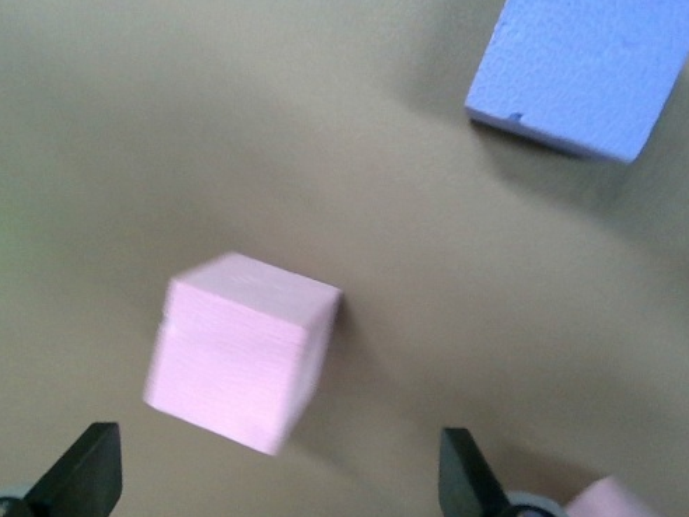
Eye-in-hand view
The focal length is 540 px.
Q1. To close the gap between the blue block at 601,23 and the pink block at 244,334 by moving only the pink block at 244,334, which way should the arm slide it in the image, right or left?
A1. right

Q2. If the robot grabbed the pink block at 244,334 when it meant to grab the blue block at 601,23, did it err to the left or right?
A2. left

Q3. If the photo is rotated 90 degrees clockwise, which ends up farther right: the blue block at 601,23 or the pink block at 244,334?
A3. the blue block

